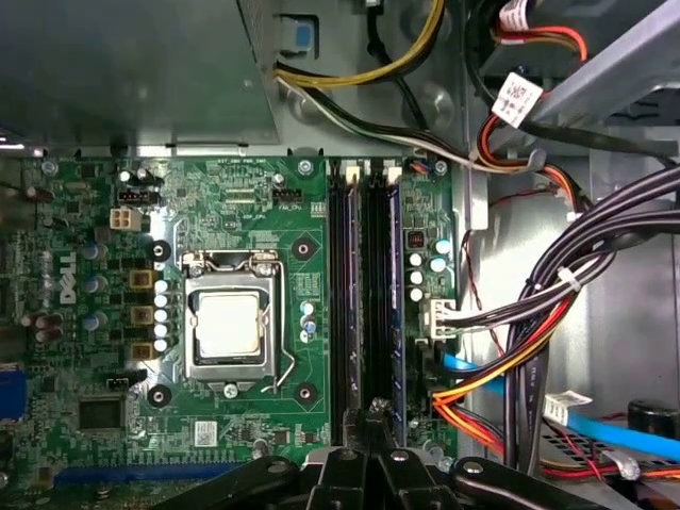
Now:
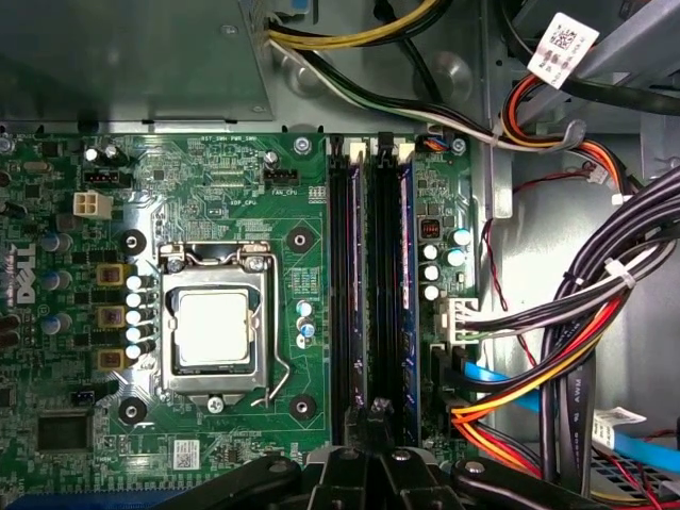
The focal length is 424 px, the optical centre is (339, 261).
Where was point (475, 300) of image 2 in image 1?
[452, 301]
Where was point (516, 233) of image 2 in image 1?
[492, 241]
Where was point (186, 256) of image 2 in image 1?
[205, 262]
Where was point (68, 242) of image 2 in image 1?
[104, 251]
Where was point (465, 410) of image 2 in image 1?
[443, 394]
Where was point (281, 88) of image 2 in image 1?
[286, 116]
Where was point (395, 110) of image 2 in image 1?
[385, 136]
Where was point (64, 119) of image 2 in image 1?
[98, 144]
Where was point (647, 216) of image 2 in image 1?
[592, 232]
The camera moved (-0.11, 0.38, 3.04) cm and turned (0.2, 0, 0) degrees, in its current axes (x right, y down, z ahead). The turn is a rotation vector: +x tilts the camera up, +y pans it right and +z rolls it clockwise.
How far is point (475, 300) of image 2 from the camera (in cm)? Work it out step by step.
Match in image 1: (452, 301)
Lens distortion: small
Corrected for the turn = (452, 301) rotated by (-0.2, 0, 0) degrees = (452, 302)
Parallax in x = 452 - 475 = -23 px
Pixels from centre = 452 - 339 = 113 px
Depth = (focal length * move right - pixels from centre * move ahead) / parallax = (424 * (-0.11) - 113 * 3.04) / (-23) = (-46.64 - 343.52) / (-23) = -390.16 / (-23) = 17.0 cm
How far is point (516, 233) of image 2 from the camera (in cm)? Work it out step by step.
Match in image 1: (492, 241)
Lens distortion: small
Corrected for the turn = (492, 241) rotated by (-0.2, 0, 0) degrees = (492, 242)
Parallax in x = 492 - 516 = -24 px
Pixels from centre = 492 - 339 = 153 px
Depth = (focal length * move right - pixels from centre * move ahead) / parallax = (424 * (-0.11) - 153 * 3.04) / (-24) = (-46.64 - 465.12) / (-24) = -511.76 / (-24) = 21.3 cm
